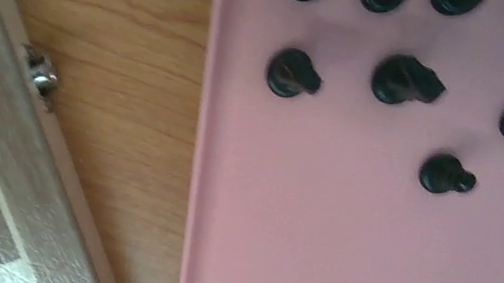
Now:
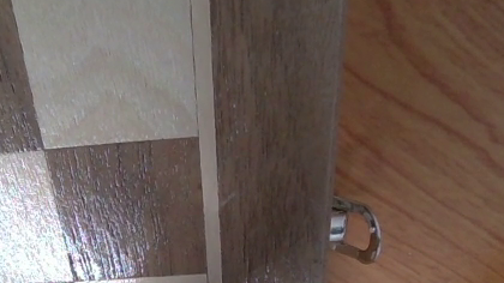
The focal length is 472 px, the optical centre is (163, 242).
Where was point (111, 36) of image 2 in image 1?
out of view
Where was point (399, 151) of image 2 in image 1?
[81, 28]
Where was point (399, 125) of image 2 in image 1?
[73, 12]
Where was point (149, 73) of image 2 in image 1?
out of view
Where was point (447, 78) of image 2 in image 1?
out of view
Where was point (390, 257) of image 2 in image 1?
[110, 103]
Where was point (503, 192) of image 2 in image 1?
[156, 39]
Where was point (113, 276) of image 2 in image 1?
out of view
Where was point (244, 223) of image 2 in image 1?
out of view
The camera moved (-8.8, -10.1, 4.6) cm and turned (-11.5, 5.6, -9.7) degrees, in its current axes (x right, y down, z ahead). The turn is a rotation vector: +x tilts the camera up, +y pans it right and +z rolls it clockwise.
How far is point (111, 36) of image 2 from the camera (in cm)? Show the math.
In image 1: out of view, so can't triangulate
Depth: about 8.0 cm
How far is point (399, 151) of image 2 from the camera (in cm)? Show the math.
In image 1: (81, 28)
Lens distortion: small
Without the rotation = (81, 28) rotated by (11.5, -5.6, 9.7) degrees = (71, -123)
Parallax in x = 71 - 399 = -328 px
Pixels from centre = 71 - 163 = -92 px
Depth = (focal length * move right - pixels from centre * move ahead) / parallax = (472 * (-8.8) - (-92) * 4.6) / (-328) = (-4153.6 - (-423.2)) / (-328) = -3730.4 / (-328) = 11.4 cm
